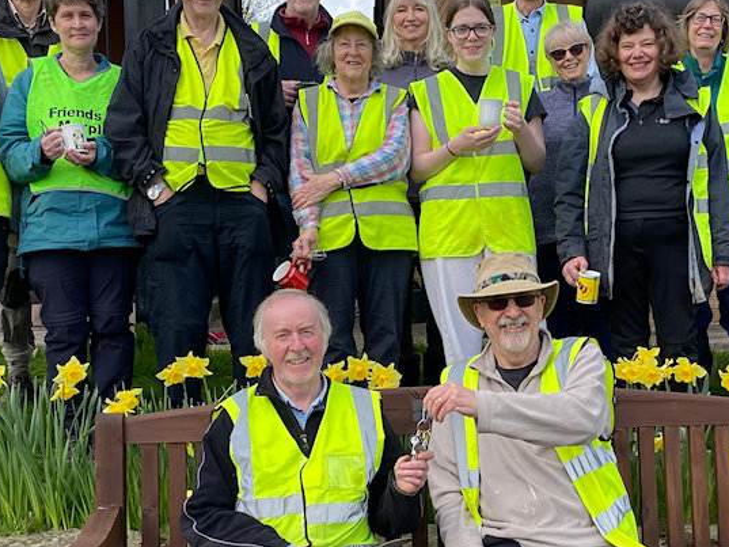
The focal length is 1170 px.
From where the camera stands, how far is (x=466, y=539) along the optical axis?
3224 millimetres

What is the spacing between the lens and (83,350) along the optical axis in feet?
15.3

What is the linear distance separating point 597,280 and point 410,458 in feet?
5.55

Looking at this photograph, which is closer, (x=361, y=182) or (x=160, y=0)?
(x=361, y=182)

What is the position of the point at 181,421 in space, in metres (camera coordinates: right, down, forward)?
(-0.56, 0.45, 3.58)

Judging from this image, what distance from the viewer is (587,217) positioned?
188 inches

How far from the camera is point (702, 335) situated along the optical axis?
15.6 feet

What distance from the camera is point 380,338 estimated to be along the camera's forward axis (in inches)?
184

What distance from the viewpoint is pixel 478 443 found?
3368 millimetres

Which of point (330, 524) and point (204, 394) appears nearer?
point (330, 524)

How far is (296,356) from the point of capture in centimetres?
322

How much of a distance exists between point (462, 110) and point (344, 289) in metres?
0.86

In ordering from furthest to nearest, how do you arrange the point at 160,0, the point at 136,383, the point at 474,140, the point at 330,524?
the point at 160,0 → the point at 136,383 → the point at 474,140 → the point at 330,524

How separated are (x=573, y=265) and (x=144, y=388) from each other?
2267 mm

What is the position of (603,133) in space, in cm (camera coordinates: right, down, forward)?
(97, -57, 475)

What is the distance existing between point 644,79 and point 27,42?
2593 millimetres

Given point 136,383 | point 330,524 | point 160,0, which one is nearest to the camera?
point 330,524

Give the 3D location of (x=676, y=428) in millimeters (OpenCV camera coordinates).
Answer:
(986, 489, 3621)

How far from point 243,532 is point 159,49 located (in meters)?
2.10

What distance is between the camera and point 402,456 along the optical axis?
3.59 metres

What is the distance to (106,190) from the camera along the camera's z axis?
4551mm

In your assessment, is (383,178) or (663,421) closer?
(663,421)

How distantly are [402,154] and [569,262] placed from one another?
79 cm
